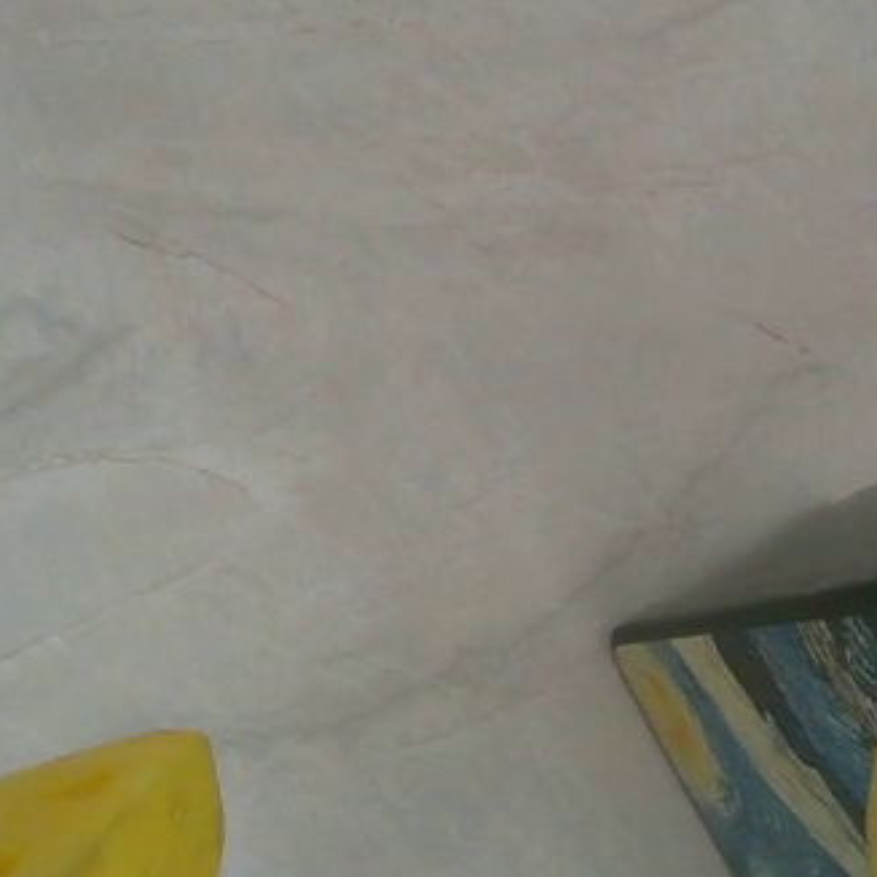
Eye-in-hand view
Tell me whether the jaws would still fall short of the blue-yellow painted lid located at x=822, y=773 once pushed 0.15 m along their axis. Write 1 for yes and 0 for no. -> 0
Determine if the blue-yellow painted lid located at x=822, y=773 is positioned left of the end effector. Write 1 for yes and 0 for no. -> 0
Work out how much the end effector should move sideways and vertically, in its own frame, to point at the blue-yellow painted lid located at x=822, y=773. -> 0.051 m right and 0.075 m down
